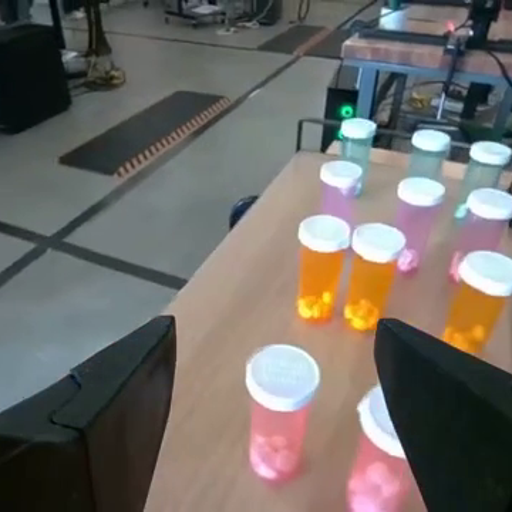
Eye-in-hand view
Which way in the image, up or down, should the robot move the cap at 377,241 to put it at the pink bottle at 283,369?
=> down
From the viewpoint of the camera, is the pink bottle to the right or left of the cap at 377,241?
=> left
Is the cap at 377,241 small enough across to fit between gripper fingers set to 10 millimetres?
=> no
